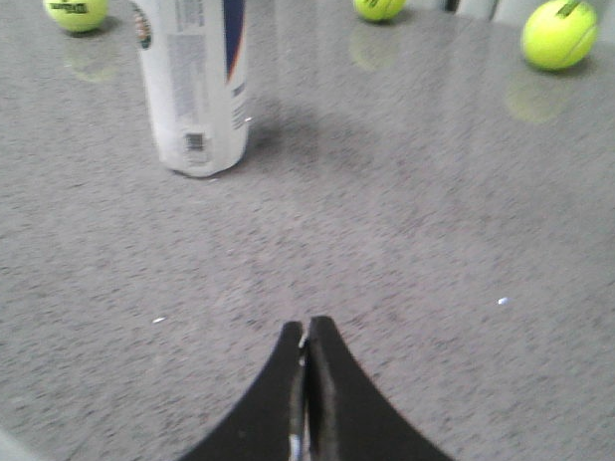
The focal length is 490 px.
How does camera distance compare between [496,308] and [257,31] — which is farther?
[257,31]

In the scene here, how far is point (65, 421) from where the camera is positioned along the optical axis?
0.251 m

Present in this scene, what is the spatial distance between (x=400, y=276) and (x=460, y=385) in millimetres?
78

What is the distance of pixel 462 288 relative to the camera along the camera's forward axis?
1.023ft

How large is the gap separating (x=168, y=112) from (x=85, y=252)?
11.4 cm

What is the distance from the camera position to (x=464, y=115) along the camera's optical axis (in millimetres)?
456

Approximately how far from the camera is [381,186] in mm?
383

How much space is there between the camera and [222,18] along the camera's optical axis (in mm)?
309

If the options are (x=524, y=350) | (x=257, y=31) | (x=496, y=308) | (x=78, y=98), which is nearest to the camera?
(x=524, y=350)

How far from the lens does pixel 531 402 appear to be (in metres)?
0.259

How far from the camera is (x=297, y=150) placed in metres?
0.416

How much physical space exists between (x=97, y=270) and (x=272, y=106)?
23.0cm

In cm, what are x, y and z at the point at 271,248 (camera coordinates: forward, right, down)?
(33.6, -2.5, 1.2)

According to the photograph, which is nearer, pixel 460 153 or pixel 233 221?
pixel 233 221

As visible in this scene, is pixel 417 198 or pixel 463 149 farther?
pixel 463 149

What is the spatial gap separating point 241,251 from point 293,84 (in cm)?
23.4

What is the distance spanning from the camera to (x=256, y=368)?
0.890ft

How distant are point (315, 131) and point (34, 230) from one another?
0.235 meters

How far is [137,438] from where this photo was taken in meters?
0.245

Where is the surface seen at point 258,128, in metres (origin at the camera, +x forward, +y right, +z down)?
(0.439, -0.044, -0.091)

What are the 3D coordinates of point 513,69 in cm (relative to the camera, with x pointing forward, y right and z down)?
(51.8, 21.8, -17.0)

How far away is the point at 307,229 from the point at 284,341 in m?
0.250

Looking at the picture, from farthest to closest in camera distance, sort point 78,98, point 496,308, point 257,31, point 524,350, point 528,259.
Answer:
point 257,31 → point 78,98 → point 528,259 → point 496,308 → point 524,350
